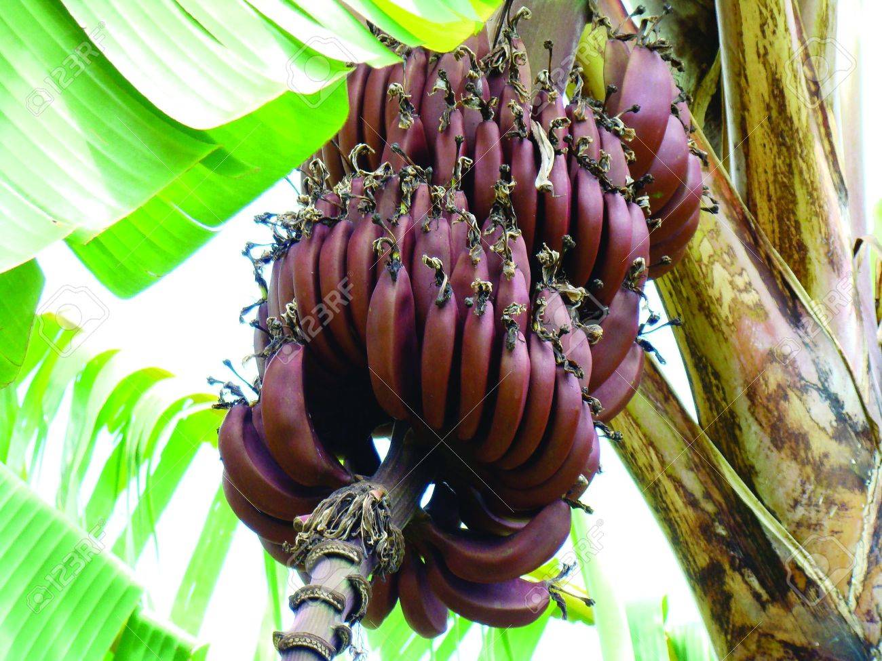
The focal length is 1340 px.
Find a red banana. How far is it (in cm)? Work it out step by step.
Pixel: (296, 424)
Opposite edges: (273, 357), (315, 484)
Size in pixels = √((315 - 273)² + (484 - 357)²) = 134 px
Physical size ≈ 12.5 cm
Distance = focal length × physical size / size in pixels = 1340 × 12.5 / 134 = 125.0 cm
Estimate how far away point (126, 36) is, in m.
1.251
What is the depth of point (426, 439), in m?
1.293
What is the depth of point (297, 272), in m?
1.318
